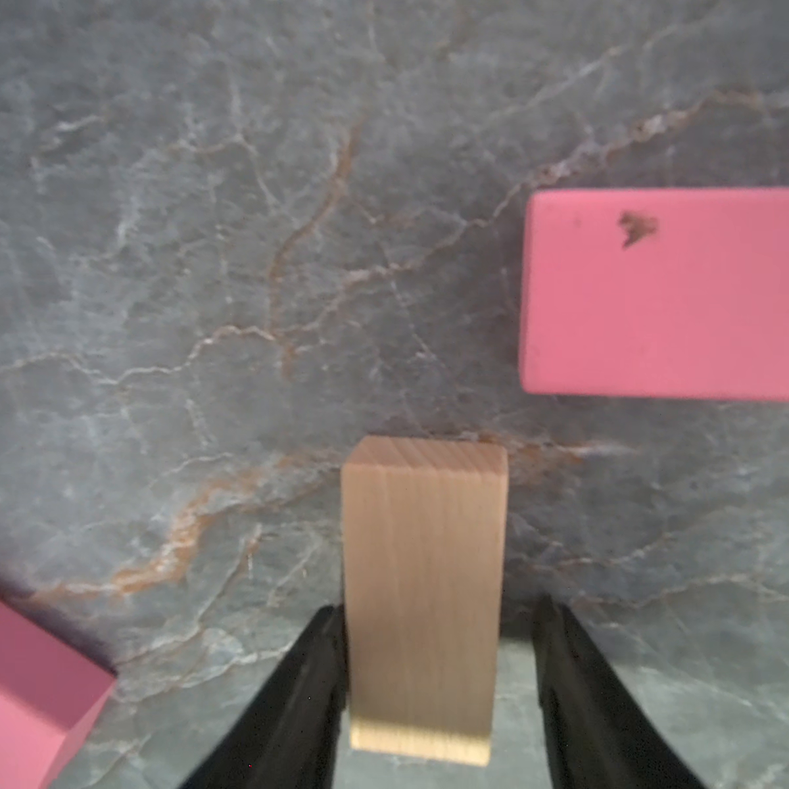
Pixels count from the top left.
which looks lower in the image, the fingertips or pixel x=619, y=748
pixel x=619, y=748
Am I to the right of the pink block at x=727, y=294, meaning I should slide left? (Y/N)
N
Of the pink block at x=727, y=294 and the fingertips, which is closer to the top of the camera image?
the pink block at x=727, y=294
